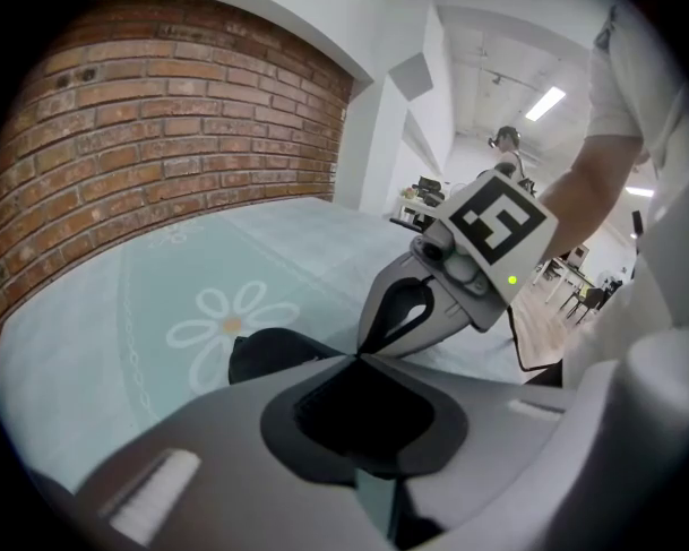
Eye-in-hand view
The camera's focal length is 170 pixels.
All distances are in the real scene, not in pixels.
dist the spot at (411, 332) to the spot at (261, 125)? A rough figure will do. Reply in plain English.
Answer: The actual distance between the spot at (411, 332) and the spot at (261, 125) is close to 74 centimeters.
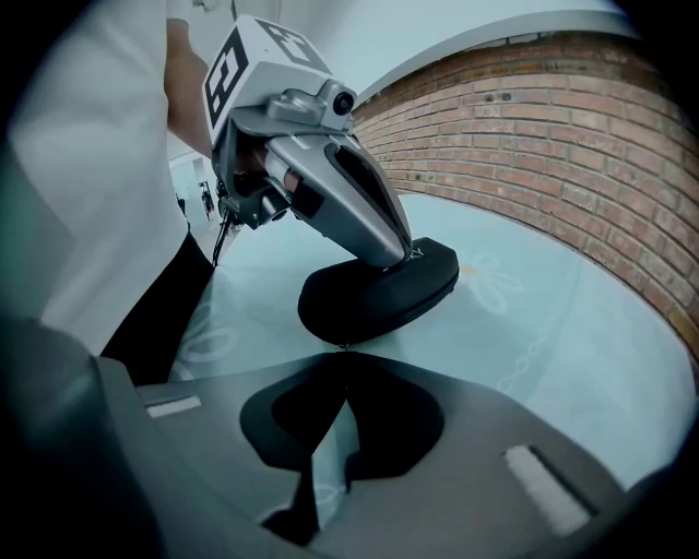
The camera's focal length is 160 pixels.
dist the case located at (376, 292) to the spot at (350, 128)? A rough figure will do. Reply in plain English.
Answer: The actual distance between the case located at (376, 292) and the spot at (350, 128) is close to 15 centimeters.
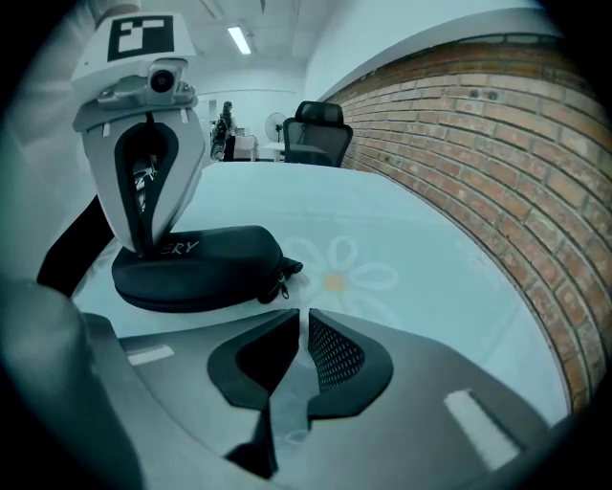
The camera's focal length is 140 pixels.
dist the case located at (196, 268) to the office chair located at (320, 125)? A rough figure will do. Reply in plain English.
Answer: The actual distance between the case located at (196, 268) and the office chair located at (320, 125) is close to 117 centimeters.
